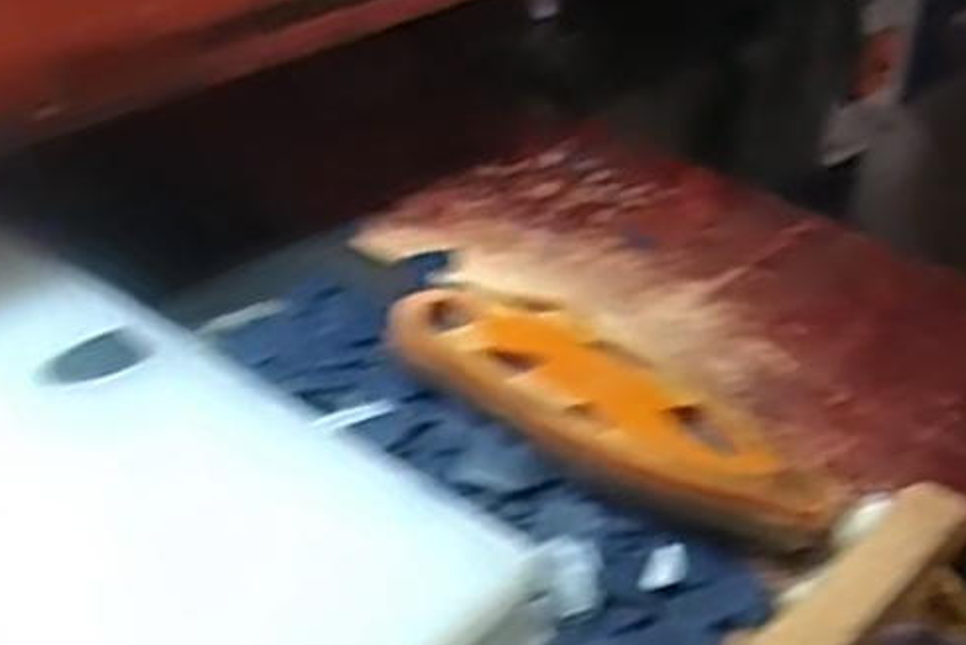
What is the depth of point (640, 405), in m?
0.696
